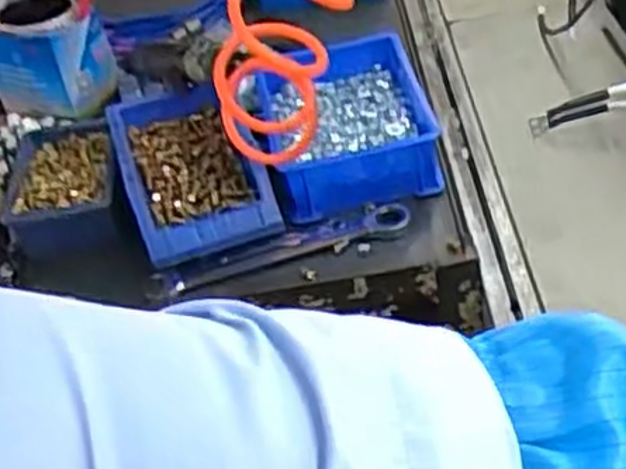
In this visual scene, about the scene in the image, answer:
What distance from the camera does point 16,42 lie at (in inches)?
39.42

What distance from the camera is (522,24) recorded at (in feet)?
3.586

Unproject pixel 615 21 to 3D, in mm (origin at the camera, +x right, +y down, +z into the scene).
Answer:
(344, -240, 1013)

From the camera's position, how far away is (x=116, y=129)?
891 millimetres

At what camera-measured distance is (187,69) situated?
0.870m

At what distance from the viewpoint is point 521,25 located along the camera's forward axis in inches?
43.19

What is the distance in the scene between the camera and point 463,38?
43.89 inches

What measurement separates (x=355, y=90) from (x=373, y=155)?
160mm

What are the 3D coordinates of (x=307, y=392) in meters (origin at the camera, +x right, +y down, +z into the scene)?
(-0.001, 0.033, 0.186)

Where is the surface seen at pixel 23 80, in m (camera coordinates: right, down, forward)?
(-0.292, -0.153, 1.008)

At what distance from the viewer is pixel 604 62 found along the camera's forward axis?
3.468ft

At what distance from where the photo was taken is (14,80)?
39.85 inches

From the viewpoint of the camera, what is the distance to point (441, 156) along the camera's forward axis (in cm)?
81.4

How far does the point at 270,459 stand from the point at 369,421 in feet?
0.071
